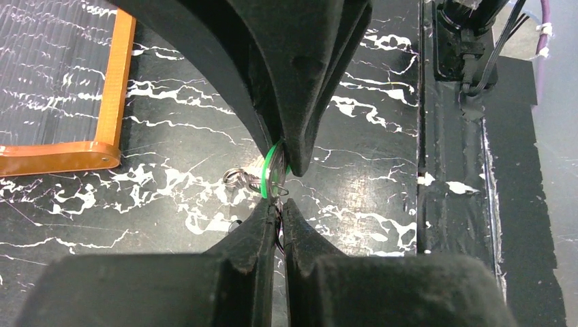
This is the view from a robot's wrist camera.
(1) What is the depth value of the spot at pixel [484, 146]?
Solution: 31.0 centimeters
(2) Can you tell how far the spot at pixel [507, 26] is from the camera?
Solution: 30.7 centimeters
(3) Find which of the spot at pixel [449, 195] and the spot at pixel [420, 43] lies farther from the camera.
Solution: the spot at pixel [420, 43]
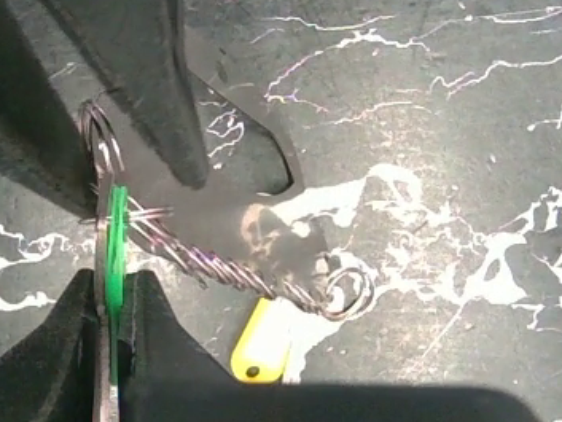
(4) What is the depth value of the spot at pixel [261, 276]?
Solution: 28.6 centimeters
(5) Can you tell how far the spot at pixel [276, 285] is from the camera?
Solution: 28.6 centimeters
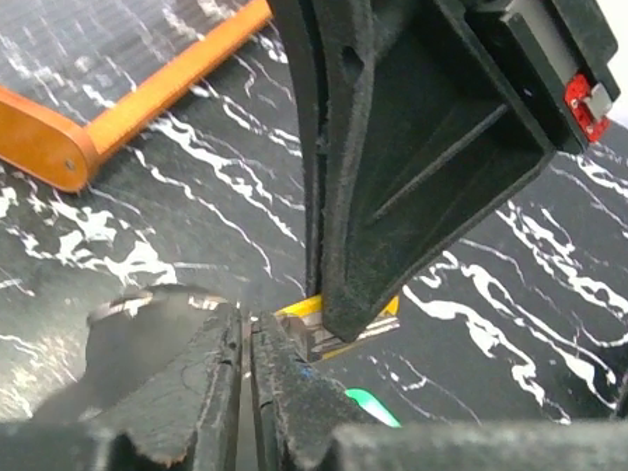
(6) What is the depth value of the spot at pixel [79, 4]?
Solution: 46.5 centimeters
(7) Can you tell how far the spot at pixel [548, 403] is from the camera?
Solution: 33.7 centimeters
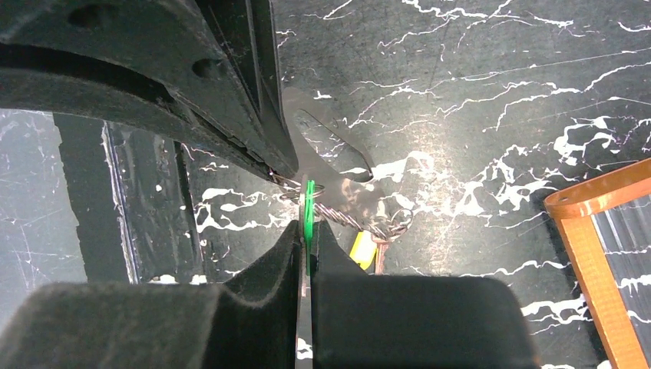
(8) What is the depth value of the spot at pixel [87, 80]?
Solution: 7.4 centimeters
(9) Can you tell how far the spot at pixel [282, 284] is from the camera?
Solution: 7.6 centimeters
